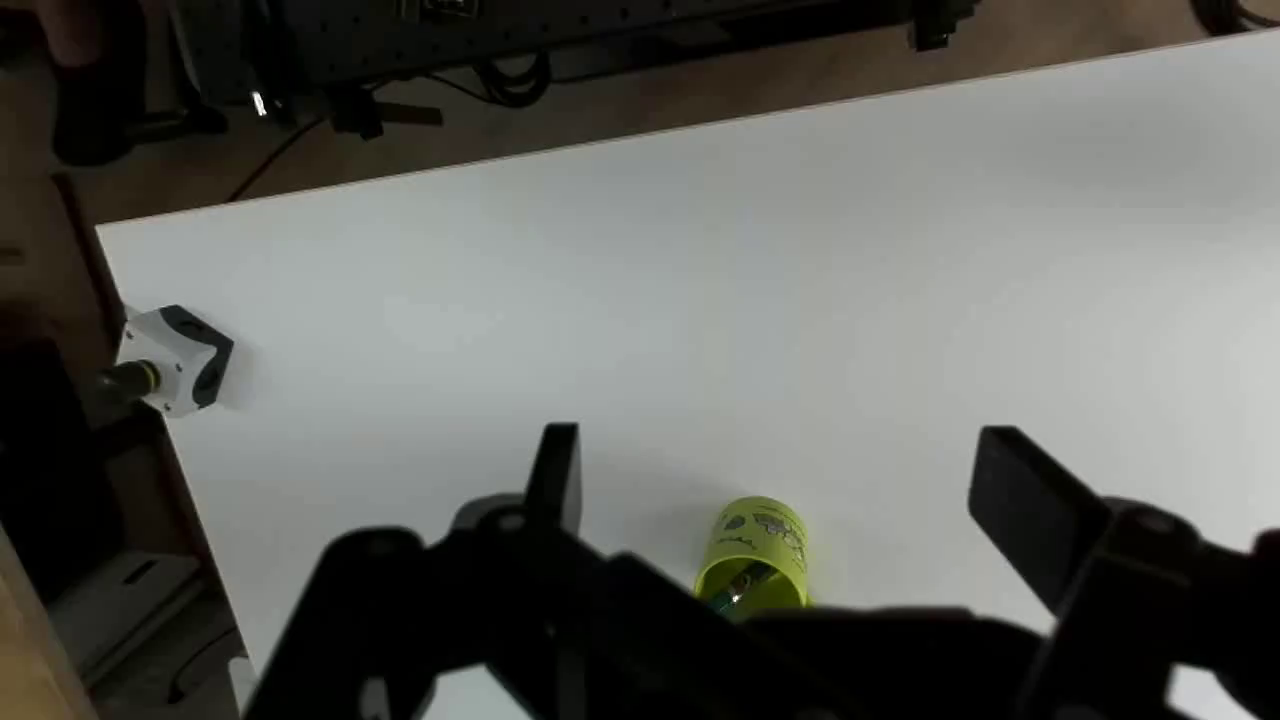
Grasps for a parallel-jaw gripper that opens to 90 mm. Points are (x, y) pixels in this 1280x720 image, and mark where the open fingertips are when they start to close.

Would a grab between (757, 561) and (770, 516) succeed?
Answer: Yes

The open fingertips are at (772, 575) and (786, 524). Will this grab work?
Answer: Yes

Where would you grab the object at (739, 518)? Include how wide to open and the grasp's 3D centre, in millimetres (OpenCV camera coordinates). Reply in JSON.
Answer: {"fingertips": [[699, 550], [813, 572]], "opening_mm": 90, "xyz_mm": [87, 155, 577]}

